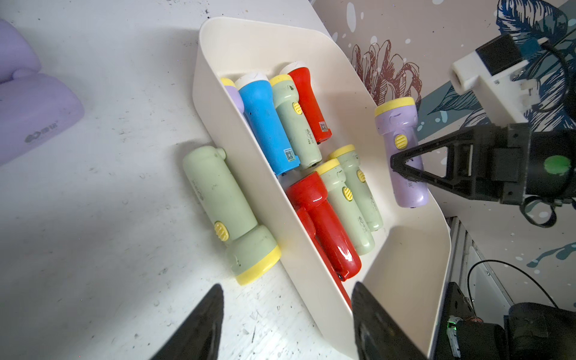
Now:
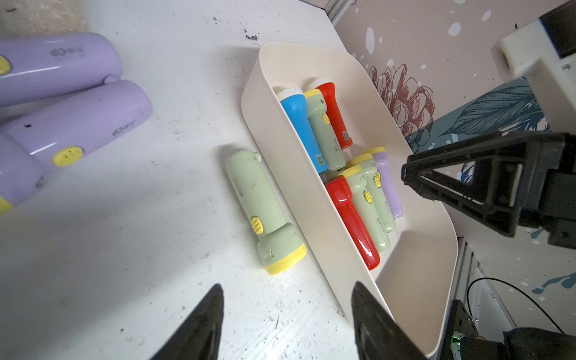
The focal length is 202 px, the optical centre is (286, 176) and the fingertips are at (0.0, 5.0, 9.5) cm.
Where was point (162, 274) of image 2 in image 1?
[107, 301]
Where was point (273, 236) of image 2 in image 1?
[240, 243]
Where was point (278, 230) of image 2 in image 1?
[245, 235]
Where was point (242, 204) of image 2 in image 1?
[205, 208]
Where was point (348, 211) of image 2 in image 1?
[324, 210]
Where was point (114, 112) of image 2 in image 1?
[26, 114]
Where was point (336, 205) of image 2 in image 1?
[307, 206]
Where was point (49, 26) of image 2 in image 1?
out of view
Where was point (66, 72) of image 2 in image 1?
out of view
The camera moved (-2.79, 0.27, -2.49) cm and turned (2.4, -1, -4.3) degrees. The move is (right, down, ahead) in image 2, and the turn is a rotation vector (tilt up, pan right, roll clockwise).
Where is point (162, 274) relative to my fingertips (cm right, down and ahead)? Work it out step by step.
Same point in image 1: (107, 301)
Lens distortion: small
Corrected for the turn = (107, 301) rotated by (-2.4, 1, 4.3) degrees = (100, 297)
Parallax in x = 100 - 162 = -62 px
Pixels from centre = 100 - 286 = -186 px
Depth = (focal length * move right - pixels from centre * move ahead) / parallax = (202 * (-2.79) - (-186) * (-2.49)) / (-62) = (-563.58 - 463.14) / (-62) = -1026.72 / (-62) = 16.6 cm
Right of the camera: about -10.2 cm
Down from the camera: about 7.5 cm
From the fingertips = (right, down, depth) - fingertips = (-10.2, 7.5, 16.6) - (0.0, 5.0, 9.5) = (-10.2, 2.5, 7.1) cm
Would closing now pinch that exact spot? no
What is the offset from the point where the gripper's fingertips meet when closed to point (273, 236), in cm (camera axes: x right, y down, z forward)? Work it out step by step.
Same point in image 1: (240, 243)
Lens distortion: small
Corrected for the turn = (240, 243) rotated by (-2.4, 1, 4.3) degrees = (238, 249)
Parallax in x = 238 - 273 = -35 px
Pixels from centre = 238 - 286 = -48 px
Depth = (focal length * move right - pixels from centre * move ahead) / parallax = (202 * (-2.79) - (-48) * (-2.49)) / (-35) = (-563.58 - 119.52) / (-35) = -683.1 / (-35) = 19.5 cm
Right of the camera: about -1.2 cm
Down from the camera: about 5.5 cm
From the fingertips = (right, down, depth) - fingertips = (-1.2, 5.5, 19.5) - (0.0, 5.0, 9.5) = (-1.2, 0.5, 10.0) cm
Would closing now pinch that exact spot? no
